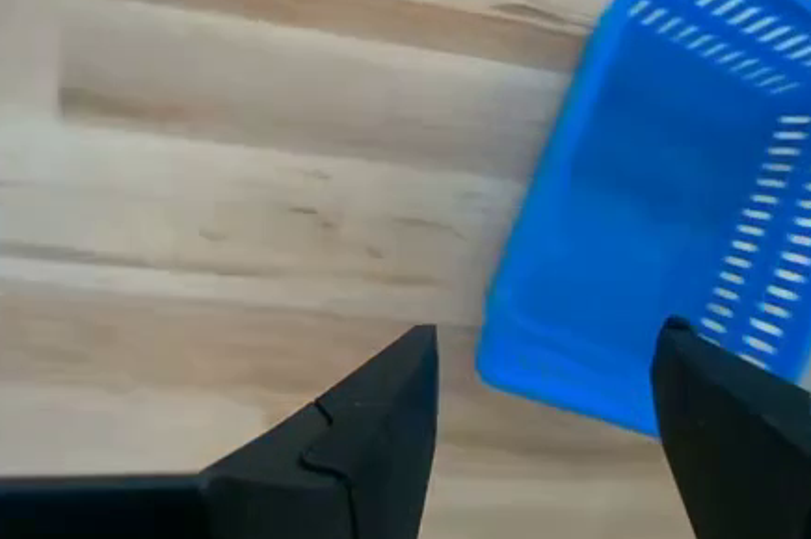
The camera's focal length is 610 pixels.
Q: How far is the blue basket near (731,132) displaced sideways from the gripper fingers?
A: 9.2 centimetres right.
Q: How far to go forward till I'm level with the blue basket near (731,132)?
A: 17.1 centimetres.
